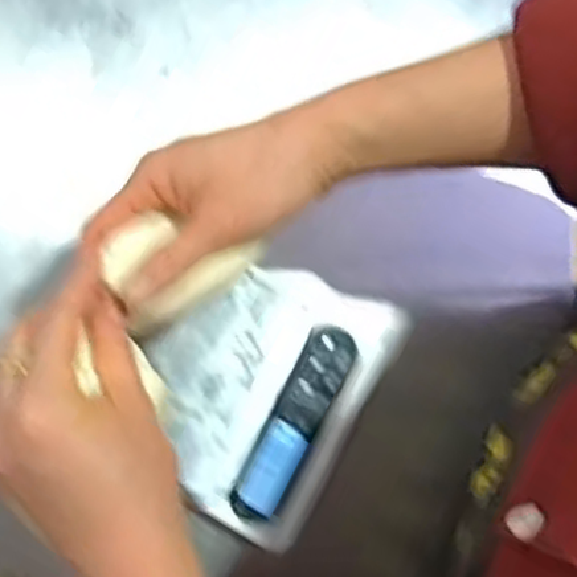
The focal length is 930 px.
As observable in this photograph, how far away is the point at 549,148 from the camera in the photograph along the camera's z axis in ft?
1.325

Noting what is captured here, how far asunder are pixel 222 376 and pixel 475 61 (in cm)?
22.3

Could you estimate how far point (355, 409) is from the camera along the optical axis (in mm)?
554

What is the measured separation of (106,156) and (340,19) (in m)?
0.177

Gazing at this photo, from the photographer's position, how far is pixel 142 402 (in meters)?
0.392

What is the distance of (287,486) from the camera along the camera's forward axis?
540mm

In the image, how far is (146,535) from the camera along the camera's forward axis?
372 millimetres

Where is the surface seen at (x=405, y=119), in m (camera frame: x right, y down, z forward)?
(0.050, -0.074, 0.407)

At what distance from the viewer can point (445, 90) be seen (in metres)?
0.405

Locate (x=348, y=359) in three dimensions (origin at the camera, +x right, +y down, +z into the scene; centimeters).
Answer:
(3.3, 3.9, 55.7)

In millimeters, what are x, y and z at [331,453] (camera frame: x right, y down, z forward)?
(22, 90, 546)

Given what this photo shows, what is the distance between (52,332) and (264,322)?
0.171m

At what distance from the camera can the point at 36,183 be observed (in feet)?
1.898

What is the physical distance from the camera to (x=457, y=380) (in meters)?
0.659

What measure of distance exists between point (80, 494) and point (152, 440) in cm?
4.0

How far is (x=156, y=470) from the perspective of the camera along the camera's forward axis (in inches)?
15.14
